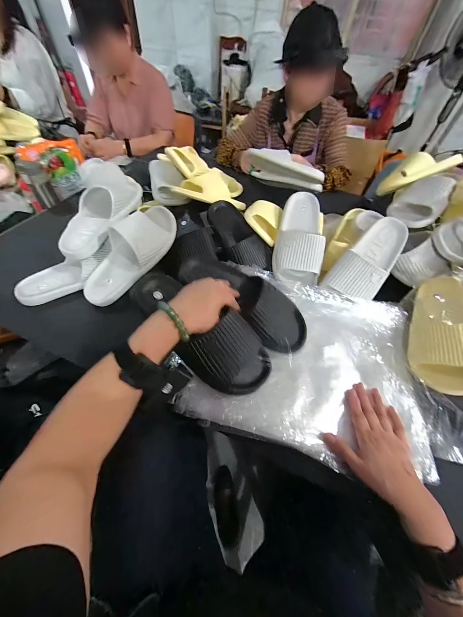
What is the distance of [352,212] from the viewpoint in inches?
23.56

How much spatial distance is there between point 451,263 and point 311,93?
0.763 metres

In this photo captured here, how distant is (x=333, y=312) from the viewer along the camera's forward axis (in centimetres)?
48.4

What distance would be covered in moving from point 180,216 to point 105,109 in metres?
1.080

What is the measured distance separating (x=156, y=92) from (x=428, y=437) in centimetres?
161.2

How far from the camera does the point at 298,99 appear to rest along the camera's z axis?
0.829 m

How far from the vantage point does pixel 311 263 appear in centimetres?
51.4

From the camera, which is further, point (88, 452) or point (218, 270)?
point (218, 270)

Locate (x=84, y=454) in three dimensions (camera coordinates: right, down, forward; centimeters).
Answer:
(-15.9, 15.8, 24.3)

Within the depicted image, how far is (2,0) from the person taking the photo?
3.414ft

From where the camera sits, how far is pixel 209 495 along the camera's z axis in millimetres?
895

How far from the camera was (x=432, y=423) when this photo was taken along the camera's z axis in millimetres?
391

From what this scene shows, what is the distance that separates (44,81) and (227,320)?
6.032 ft

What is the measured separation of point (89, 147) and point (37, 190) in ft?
1.690

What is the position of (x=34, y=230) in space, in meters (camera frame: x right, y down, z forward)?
(-0.585, -0.233, 0.670)

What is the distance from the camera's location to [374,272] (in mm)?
466

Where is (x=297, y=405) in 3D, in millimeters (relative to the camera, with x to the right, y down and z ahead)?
(116, 170, 395)

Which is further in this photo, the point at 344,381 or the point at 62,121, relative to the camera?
the point at 62,121

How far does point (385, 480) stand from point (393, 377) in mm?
187

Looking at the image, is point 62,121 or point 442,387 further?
point 62,121

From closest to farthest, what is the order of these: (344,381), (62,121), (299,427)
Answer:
(299,427) < (344,381) < (62,121)

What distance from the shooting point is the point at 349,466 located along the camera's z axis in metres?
0.347

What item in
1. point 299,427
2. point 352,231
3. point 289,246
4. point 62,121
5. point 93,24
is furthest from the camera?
point 62,121
